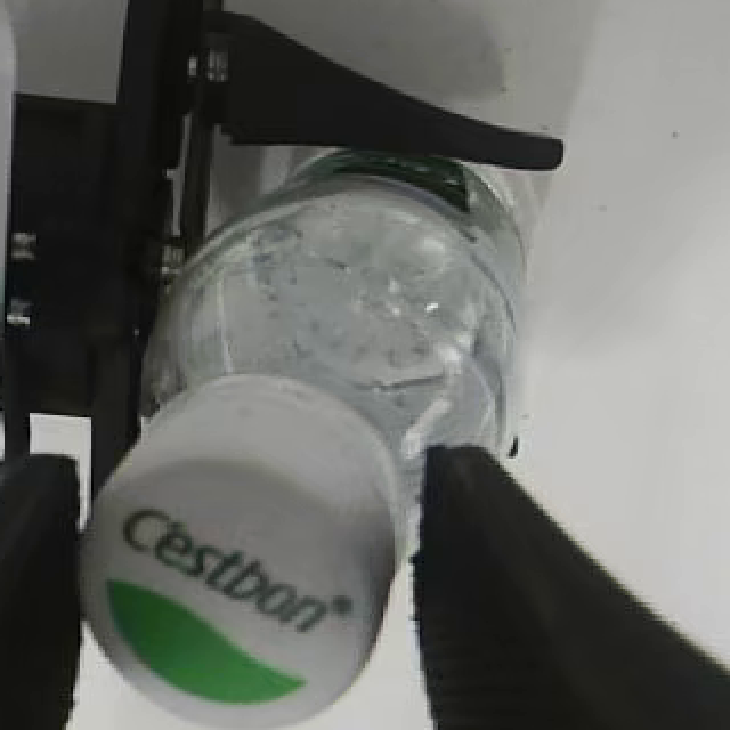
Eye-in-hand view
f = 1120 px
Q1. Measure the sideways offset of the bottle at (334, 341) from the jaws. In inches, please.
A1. Right: 0.4 inches.

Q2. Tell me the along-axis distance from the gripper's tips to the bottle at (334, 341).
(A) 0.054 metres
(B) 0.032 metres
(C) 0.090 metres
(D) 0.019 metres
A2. B

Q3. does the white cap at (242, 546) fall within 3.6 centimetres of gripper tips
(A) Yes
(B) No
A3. A

